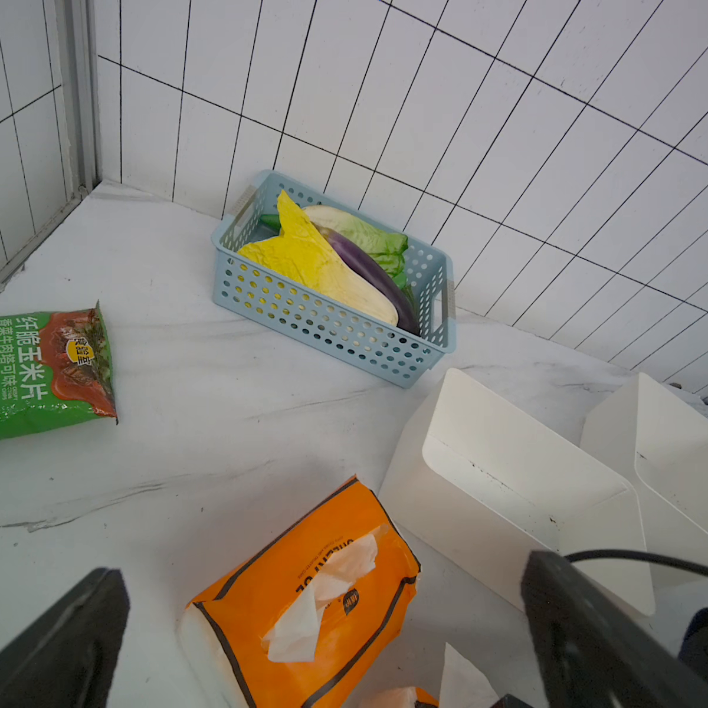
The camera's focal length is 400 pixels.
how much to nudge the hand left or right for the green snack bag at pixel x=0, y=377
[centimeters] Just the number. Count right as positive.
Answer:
-23.1
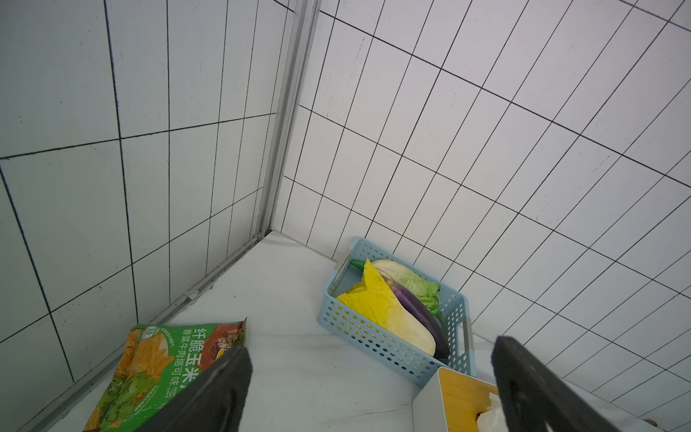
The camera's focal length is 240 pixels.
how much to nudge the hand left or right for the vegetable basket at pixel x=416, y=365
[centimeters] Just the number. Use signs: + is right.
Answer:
+10.2
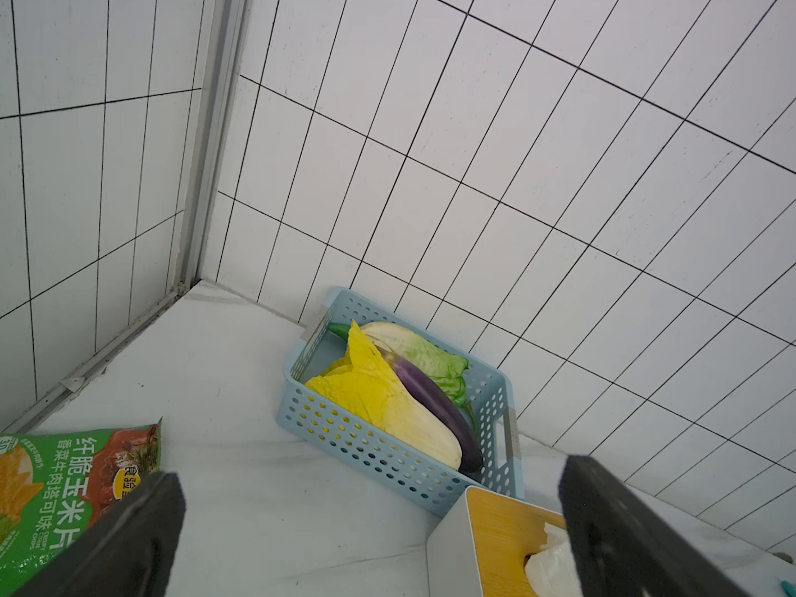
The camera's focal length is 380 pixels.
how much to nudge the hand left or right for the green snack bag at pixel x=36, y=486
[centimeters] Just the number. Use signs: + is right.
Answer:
-24.7
